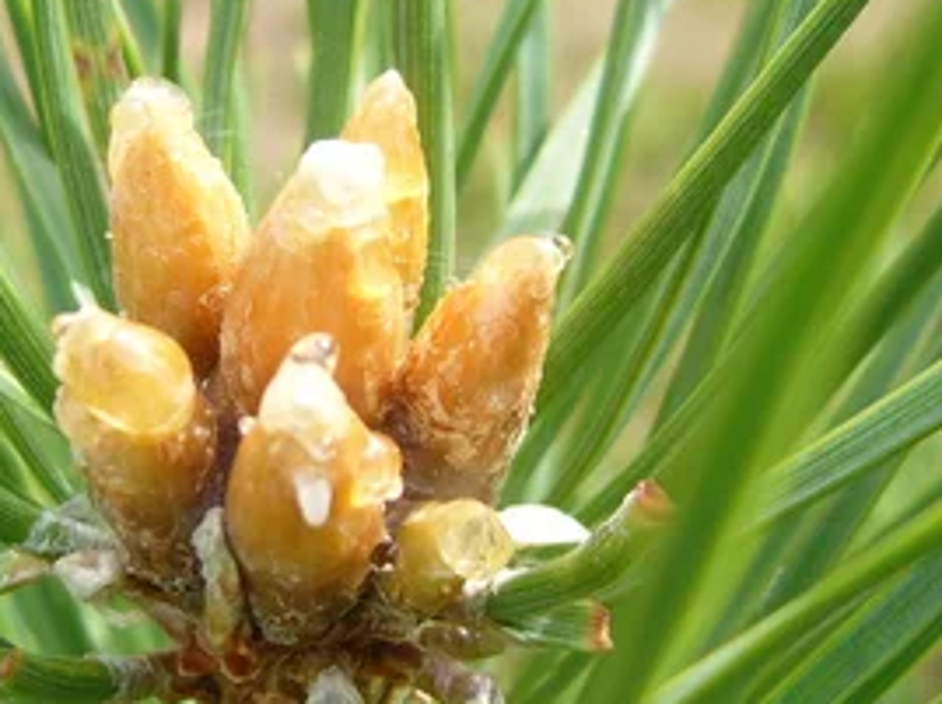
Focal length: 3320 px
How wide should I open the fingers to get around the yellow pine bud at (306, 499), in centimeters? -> I'd put it at 0.6 centimeters.
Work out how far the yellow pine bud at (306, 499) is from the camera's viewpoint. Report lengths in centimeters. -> 11.9 centimeters.
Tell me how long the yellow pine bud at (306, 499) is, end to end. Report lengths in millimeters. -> 11 millimeters end to end.
